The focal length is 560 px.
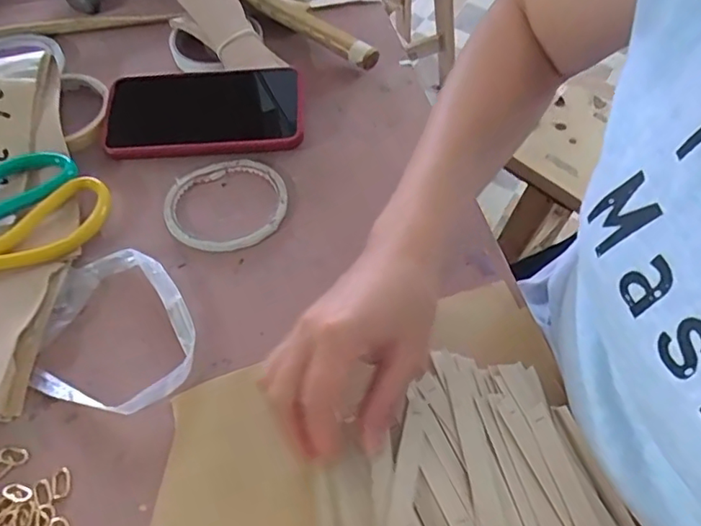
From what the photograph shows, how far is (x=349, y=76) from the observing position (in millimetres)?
524

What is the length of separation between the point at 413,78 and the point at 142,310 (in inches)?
12.19

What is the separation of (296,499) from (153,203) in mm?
253

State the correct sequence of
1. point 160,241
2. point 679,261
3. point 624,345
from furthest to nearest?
point 160,241
point 624,345
point 679,261

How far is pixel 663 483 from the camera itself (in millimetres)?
284

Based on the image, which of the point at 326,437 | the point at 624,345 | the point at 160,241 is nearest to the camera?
the point at 624,345

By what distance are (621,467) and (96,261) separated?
0.369 metres

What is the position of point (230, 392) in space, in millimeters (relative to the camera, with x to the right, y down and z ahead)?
(-76, 82, 360)

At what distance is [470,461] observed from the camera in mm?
327

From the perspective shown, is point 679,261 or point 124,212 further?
point 124,212

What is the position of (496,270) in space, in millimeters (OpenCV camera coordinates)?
(108, 6, 410)

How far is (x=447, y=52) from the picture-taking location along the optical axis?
4.412 feet

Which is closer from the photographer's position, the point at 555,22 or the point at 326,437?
the point at 326,437

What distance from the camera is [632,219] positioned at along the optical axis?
24.6cm

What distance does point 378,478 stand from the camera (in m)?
0.320

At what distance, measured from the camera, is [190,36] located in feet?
1.767

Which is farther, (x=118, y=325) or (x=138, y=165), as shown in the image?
(x=138, y=165)

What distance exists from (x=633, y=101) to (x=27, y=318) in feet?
1.285

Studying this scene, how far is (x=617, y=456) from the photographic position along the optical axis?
0.300 metres

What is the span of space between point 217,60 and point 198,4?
0.060 meters

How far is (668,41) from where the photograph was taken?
0.239 m

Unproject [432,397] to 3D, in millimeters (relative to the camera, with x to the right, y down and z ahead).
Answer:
(52, 84, 351)

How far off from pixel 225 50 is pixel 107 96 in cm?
11.0
